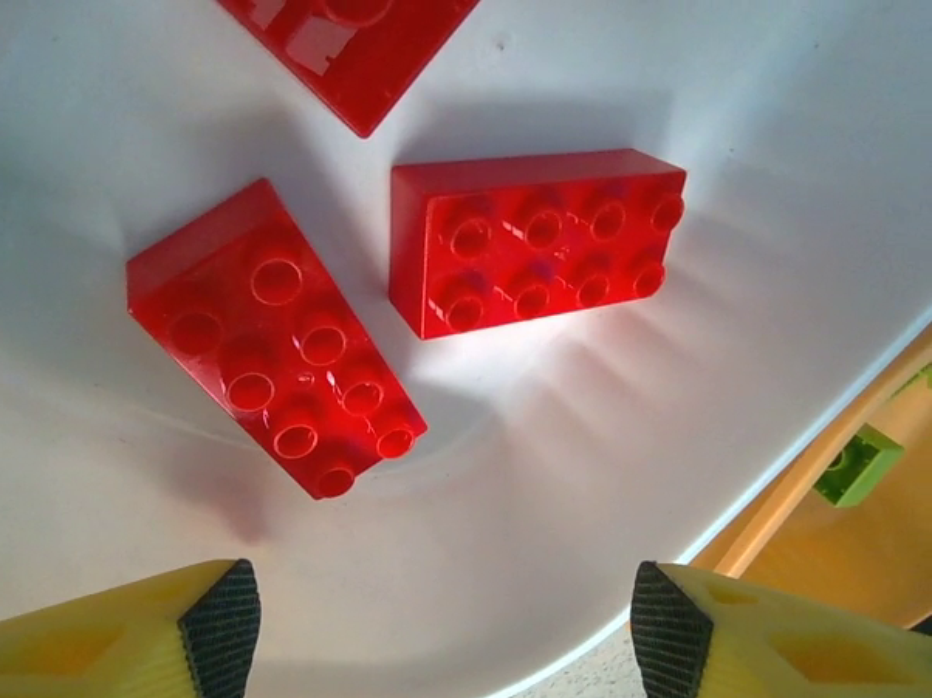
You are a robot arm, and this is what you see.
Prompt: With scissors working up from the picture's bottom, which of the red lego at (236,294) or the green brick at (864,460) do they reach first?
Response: The green brick

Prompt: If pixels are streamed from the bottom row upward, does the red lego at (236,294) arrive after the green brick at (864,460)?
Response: Yes

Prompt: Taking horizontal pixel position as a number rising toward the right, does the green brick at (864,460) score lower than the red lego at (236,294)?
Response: No

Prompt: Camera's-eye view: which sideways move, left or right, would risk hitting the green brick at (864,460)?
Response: Right

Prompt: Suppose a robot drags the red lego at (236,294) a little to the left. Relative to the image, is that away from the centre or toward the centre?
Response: Away from the centre

